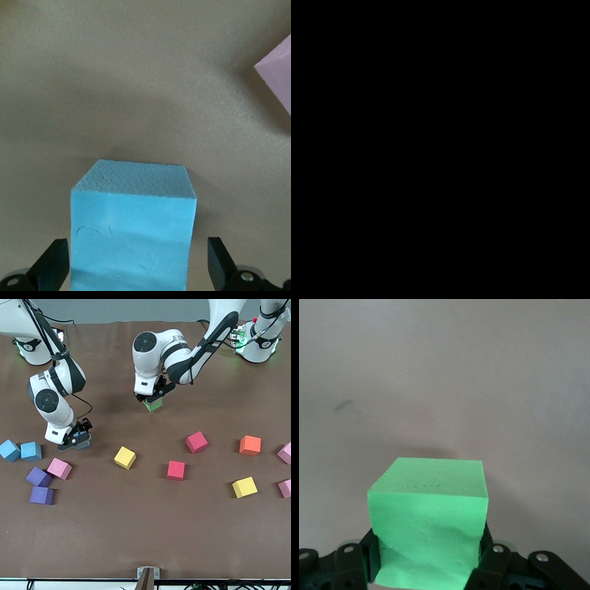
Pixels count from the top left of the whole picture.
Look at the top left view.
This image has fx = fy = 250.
* **EE vertical move in image to aim at the blue block at pixel 132,232:** Up
